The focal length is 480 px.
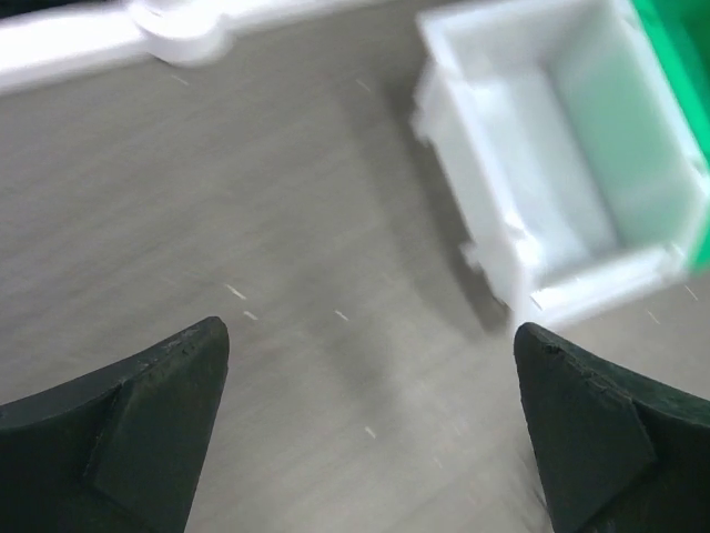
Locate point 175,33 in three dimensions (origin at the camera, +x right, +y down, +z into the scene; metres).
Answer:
(-0.110, -0.143, 0.298)

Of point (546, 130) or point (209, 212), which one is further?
point (546, 130)

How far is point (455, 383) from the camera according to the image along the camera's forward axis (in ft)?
0.971

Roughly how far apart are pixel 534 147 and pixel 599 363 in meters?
0.254

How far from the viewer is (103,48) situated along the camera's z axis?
305mm

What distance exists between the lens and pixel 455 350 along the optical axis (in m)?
0.299

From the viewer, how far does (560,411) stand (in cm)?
10.8

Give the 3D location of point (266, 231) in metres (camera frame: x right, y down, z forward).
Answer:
(-0.055, -0.022, 0.303)

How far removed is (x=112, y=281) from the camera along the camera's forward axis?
292 mm

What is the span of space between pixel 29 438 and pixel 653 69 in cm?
31.1

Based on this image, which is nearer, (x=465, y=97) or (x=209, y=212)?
(x=465, y=97)

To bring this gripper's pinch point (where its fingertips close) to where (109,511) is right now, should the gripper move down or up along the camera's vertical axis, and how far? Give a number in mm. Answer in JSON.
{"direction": "down", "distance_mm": 24}

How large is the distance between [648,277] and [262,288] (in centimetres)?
23.3

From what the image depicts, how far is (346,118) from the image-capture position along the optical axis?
1.045 feet

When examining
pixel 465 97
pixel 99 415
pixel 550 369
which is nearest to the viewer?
pixel 99 415

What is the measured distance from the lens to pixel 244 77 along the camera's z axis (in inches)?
12.51

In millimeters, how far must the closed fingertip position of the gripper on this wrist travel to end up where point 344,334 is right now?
149

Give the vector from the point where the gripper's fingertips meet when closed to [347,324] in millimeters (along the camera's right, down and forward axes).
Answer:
(-9, 17, 148)

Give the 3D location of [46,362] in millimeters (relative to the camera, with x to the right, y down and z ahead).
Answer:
(-178, 55, 282)

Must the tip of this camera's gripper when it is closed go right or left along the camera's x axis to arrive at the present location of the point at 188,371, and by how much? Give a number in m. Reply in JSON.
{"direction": "left", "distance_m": 0.045}

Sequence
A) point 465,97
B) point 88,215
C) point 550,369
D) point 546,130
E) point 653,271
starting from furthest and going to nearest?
point 546,130 → point 88,215 → point 653,271 → point 465,97 → point 550,369

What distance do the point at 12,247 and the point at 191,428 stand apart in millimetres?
241

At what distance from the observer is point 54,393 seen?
0.294 ft

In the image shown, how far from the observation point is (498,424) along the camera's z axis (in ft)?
0.964

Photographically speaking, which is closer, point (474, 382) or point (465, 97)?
point (465, 97)

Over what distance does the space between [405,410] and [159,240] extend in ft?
0.600

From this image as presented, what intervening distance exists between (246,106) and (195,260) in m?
0.106
